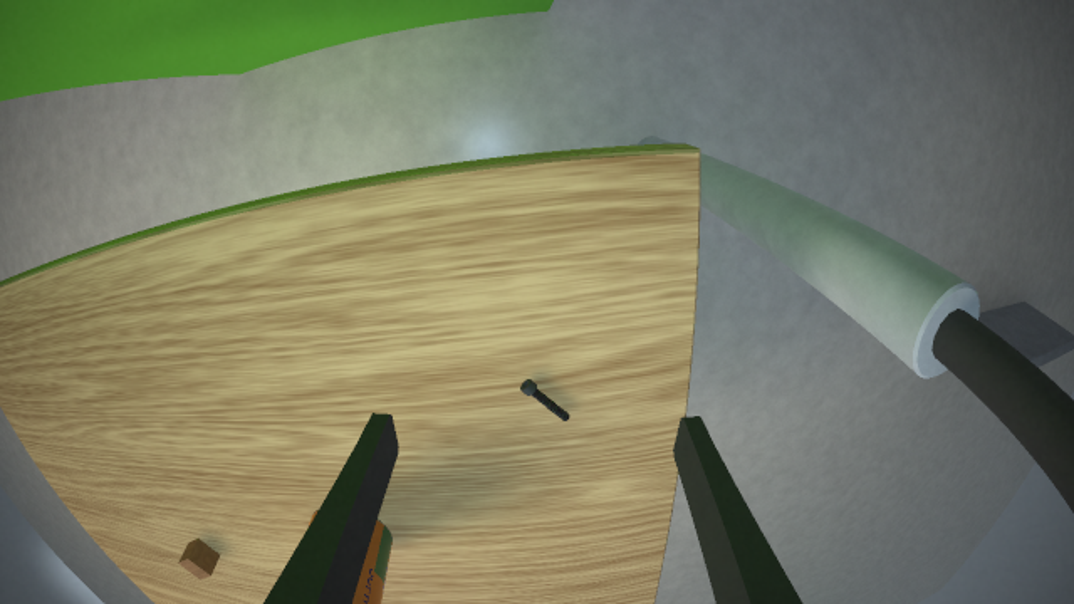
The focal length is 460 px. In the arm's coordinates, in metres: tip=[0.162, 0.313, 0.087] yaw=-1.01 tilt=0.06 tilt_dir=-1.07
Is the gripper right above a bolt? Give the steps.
Bolt: pixel (532, 391)
Spot straight below the gripper: (524, 278)
Gap right in the image ≈ 0.004 m
Gap up in the image ≈ -0.071 m
Image right, in the arm's axes = (cos(yaw), sin(yaw)) = (cos(-1.01), sin(-1.01)) = (0.532, -0.847)
Image up, in the arm's axes = (-sin(yaw), cos(yaw)) = (0.847, 0.532)
Move = gap right × image right + gap up × image up = 0.004 × (0.532, -0.847) + (-0.071) × (0.847, 0.532) = (-0.058, -0.041) m
Goal = tip + move = (0.162, 0.313) + (-0.058, -0.041) = (0.104, 0.272) m
Distance to move = √((-0.058)² + (-0.041)²) = 0.071 m
Lined up (within 0.02 m)? 0.071 ≥ 0.02, so no
